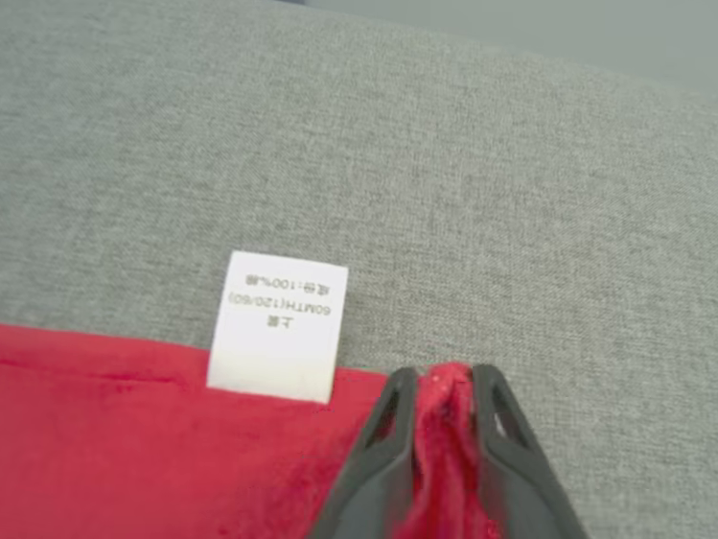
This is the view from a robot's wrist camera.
Q: I need to know whether the white tag is too wide for fingers that open to 5 cm. Is it? True or false?
A: false
Q: Which way must the white tag move to reach the garment seen at x=66, y=498, left or right?
A: left
Q: If someone slid the white tag over to the garment seen at x=66, y=498, would it travel up or down in the frame?
A: down
